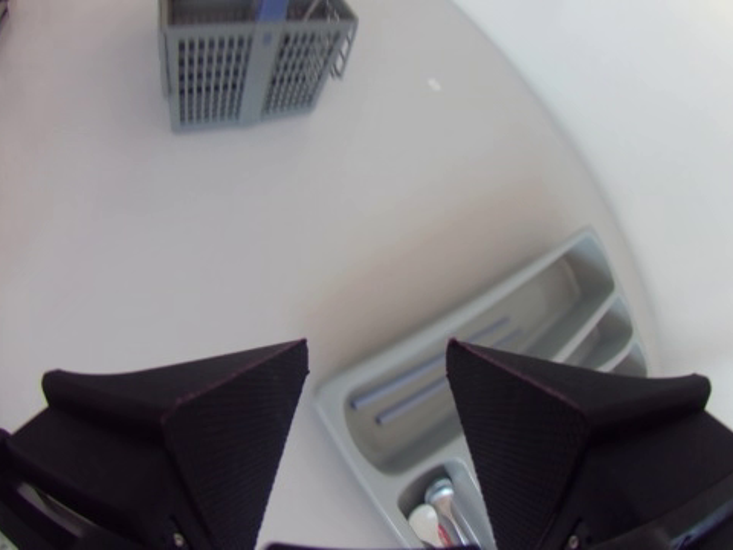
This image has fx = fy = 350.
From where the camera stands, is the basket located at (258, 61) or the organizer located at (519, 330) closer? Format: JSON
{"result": "basket"}
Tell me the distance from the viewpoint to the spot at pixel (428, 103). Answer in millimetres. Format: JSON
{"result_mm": 393}
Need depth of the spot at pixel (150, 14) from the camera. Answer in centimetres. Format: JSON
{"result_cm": 28}
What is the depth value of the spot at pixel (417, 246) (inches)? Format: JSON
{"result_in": 12}
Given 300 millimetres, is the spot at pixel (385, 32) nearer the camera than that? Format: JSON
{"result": false}
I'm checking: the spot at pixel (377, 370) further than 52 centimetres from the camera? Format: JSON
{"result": false}
